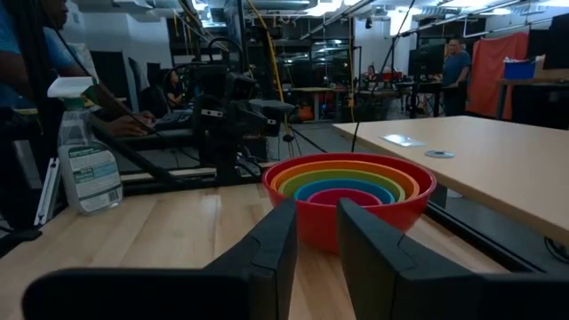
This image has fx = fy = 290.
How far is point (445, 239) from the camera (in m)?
0.45
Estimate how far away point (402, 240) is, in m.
0.07
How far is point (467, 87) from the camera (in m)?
3.36
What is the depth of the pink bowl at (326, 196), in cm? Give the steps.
True size ≈ 10.9 cm
Opposite edges: (308, 197), (376, 197)
Size in pixels = 376 − 308 = 68 px
Depth = focal length × true size / size in pixels = 290 × 10.9 / 68 = 46.5 cm
